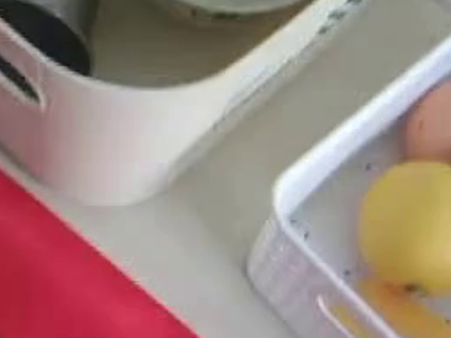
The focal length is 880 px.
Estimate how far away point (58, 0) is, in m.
0.396
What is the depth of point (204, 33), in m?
0.458
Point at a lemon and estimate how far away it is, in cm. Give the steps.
Position in the image: (423, 229)
Endpoints: (423, 161), (423, 290)
Apparent span = 290 - 161 = 129 px
Real span ≈ 5.9 cm
Distance from the camera = focal length × real span / apparent span = 880 × 5.9 / 129 = 40.2 cm
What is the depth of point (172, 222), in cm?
43.2
